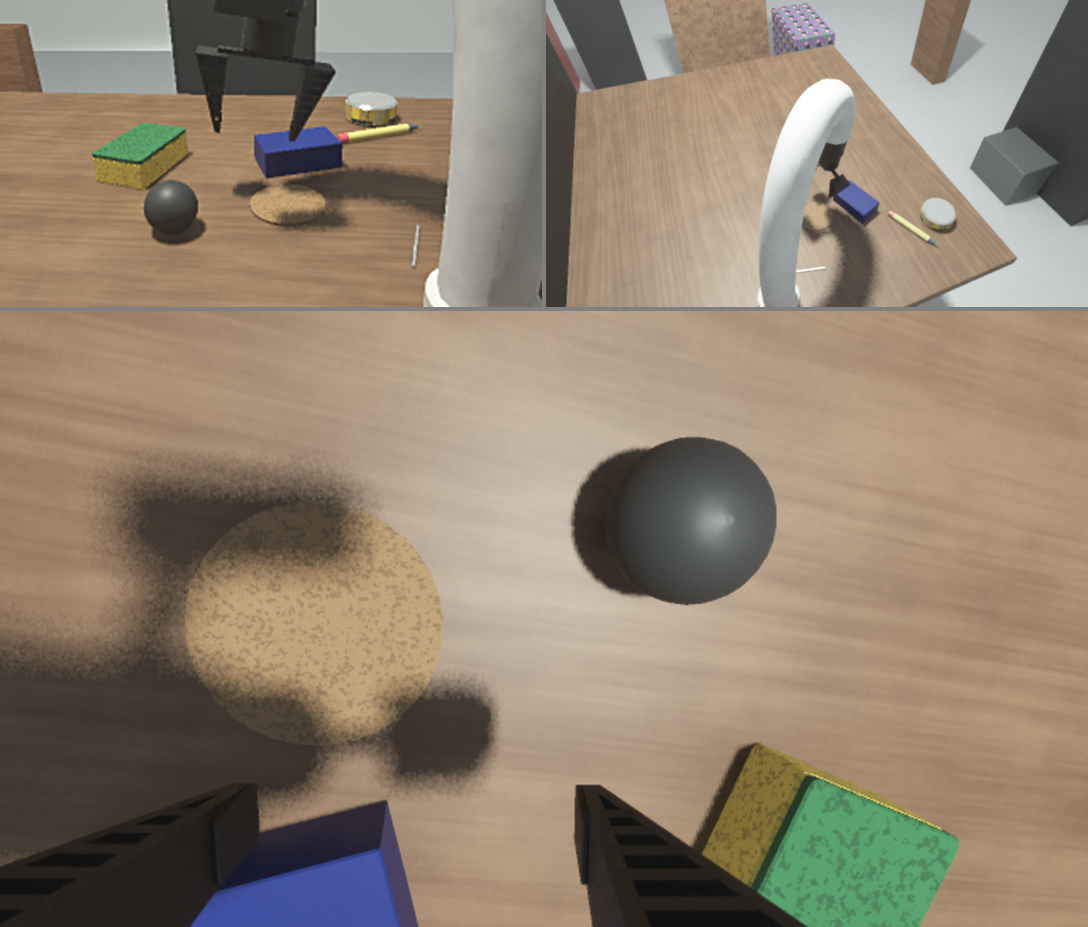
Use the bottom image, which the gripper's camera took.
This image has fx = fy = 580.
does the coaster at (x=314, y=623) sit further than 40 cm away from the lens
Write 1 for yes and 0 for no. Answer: 0
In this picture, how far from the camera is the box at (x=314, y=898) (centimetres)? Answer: About 18.4 cm from the camera.
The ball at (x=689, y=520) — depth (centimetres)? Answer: Its depth is about 17.5 cm.
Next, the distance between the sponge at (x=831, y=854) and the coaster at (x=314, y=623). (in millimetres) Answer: Around 207 mm.
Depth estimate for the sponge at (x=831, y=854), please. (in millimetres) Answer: It's about 217 mm away.
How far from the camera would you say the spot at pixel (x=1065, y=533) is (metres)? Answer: The depth is 0.269 m.
